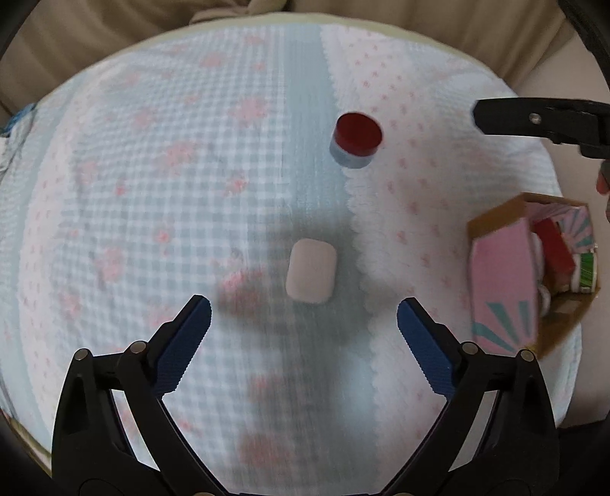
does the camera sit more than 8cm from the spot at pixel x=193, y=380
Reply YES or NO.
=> YES
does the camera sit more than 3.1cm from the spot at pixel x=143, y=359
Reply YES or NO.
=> YES
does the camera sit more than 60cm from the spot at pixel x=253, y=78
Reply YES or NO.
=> NO
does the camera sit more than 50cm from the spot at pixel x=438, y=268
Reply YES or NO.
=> NO
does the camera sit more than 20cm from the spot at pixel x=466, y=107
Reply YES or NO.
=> YES
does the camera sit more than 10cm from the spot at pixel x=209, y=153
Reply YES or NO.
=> YES
